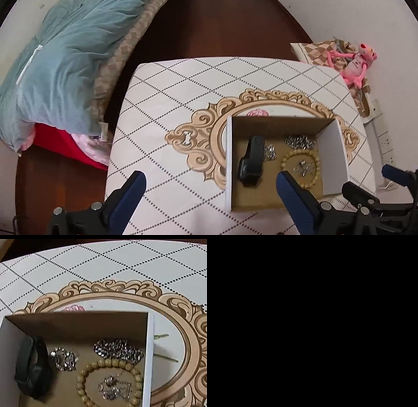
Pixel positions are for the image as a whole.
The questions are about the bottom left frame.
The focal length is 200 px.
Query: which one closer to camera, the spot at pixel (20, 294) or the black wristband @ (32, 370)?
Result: The black wristband @ (32, 370)
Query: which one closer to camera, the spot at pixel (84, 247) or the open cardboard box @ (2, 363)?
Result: The open cardboard box @ (2, 363)
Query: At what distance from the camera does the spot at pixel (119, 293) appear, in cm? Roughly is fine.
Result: 29 cm
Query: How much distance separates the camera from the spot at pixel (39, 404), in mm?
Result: 233 mm
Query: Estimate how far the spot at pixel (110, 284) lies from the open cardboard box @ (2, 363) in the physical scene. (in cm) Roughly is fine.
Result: 19 cm
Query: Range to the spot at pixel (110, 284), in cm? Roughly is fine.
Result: 30 cm
